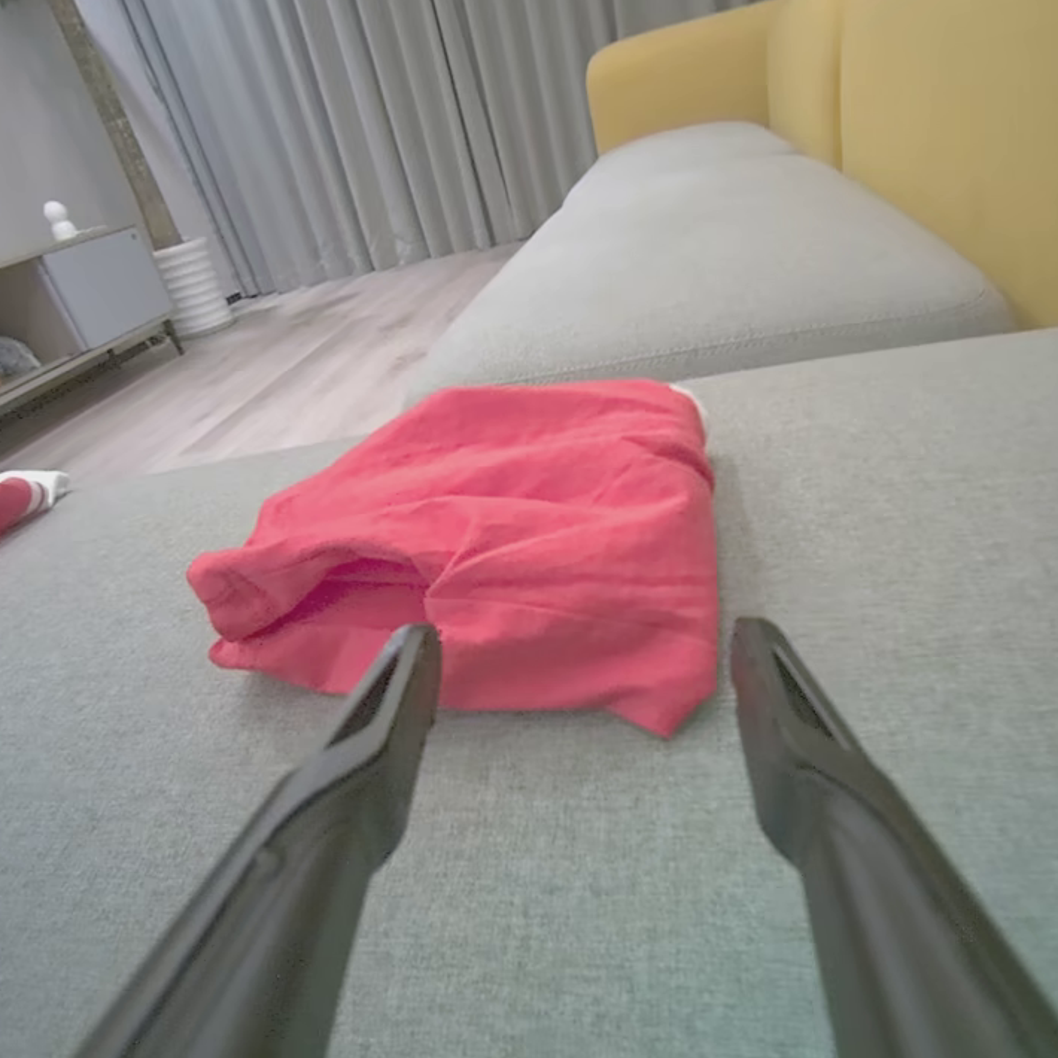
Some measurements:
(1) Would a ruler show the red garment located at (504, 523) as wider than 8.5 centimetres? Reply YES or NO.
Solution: YES.
